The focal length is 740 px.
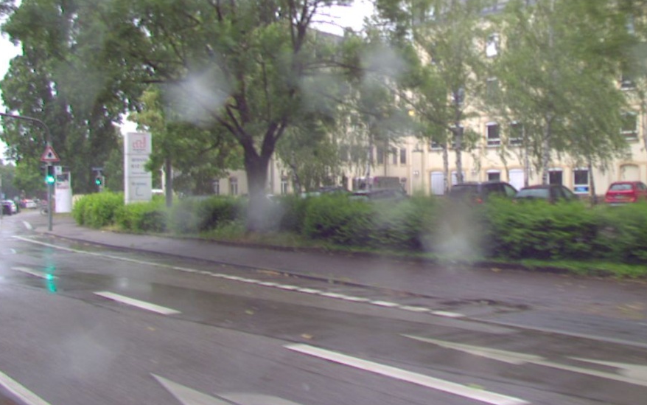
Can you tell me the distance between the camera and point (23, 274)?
16.7 metres

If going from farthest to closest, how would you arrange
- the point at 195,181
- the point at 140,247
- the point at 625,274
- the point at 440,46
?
1. the point at 195,181
2. the point at 440,46
3. the point at 140,247
4. the point at 625,274

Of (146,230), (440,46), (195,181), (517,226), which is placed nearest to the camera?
(517,226)

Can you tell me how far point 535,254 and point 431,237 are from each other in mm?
2611

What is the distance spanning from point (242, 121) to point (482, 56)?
11918 mm

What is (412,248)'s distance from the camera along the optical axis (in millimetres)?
17341

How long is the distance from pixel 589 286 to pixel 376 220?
6.56 meters

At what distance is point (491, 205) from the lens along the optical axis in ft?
52.6

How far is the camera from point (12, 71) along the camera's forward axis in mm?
72958

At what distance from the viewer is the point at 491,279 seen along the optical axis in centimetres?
1442

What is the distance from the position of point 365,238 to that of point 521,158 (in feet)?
110

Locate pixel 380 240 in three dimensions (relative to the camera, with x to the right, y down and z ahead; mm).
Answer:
(1446, 909, 18170)

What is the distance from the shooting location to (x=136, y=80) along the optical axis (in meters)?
20.6

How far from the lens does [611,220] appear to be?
13.6 m

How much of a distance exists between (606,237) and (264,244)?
1059 cm

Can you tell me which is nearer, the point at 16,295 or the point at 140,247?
the point at 16,295

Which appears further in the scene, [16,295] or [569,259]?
[569,259]

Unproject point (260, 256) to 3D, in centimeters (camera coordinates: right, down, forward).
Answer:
(-165, 142, 2019)

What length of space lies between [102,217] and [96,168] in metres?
38.3

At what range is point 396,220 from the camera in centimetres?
1770

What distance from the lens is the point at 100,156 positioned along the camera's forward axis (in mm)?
73793

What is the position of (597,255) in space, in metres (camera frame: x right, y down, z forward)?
(5.32, 1.00, 13.86)

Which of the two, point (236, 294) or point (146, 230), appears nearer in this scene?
point (236, 294)
